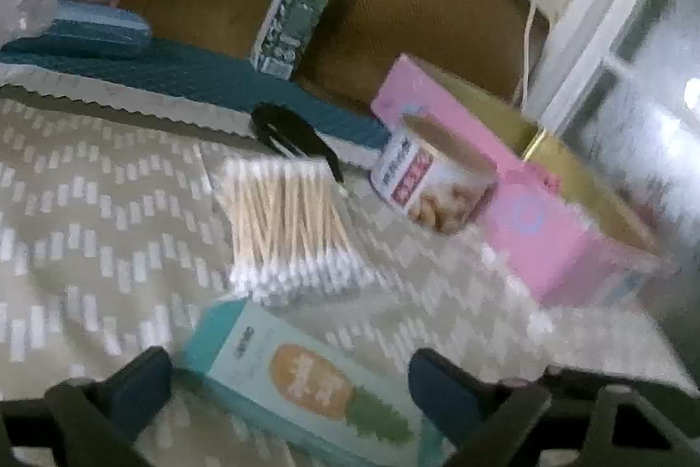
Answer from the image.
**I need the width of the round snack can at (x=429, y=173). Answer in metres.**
0.078 metres

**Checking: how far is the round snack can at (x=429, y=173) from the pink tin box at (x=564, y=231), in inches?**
4.2 inches

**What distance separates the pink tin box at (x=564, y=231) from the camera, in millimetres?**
296 millimetres

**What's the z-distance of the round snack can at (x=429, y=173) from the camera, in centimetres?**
31.3 centimetres

